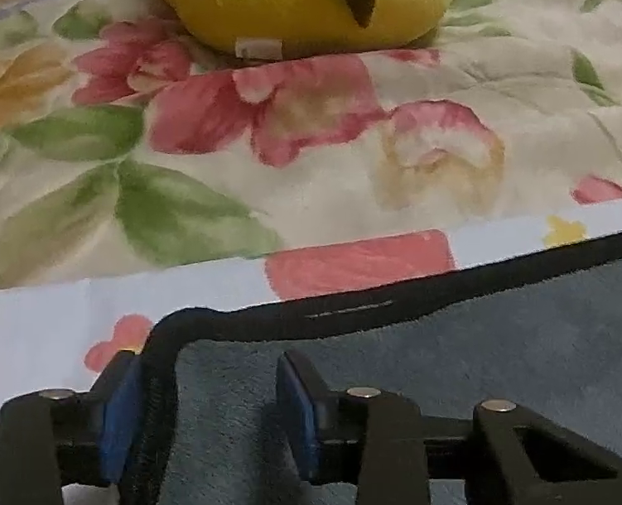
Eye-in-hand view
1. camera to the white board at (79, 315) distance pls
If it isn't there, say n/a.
n/a
2. Point to a dark grey towel, then give the depth in inches. If it isn't there, say n/a.
(540, 338), 8.2 inches
